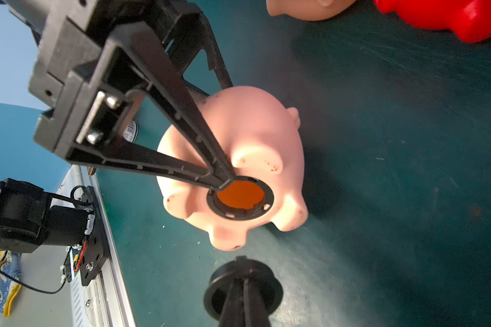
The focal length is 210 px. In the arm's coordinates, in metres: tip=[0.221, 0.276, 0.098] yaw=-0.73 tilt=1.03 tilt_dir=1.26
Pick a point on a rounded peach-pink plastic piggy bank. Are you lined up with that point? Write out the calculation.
Rounded peach-pink plastic piggy bank: pixel (253, 127)
Spot straight below the gripper: (301, 287)
Gap right in the picture ≈ 0.010 m, after correcting for the viewing angle (in raw pixels, the point is left of the landing spot)
Gap up in the picture ≈ 0.085 m
Picture right, in the arm's axes = (cos(yaw), sin(yaw)) = (cos(-0.73), sin(-0.73)) = (0.745, -0.667)
Picture up, in the arm's axes = (-sin(yaw), cos(yaw)) = (0.667, 0.745)
Move = gap right × picture right + gap up × picture up = 0.010 × (0.745, -0.667) + 0.085 × (0.667, 0.745) = (0.064, 0.057) m
Goal = tip + move = (0.221, 0.276) + (0.064, 0.057) = (0.285, 0.333) m
Distance to move = √(0.064² + 0.057²) = 0.086 m
Lined up (within 0.02 m)? 0.086 ≥ 0.02, so no
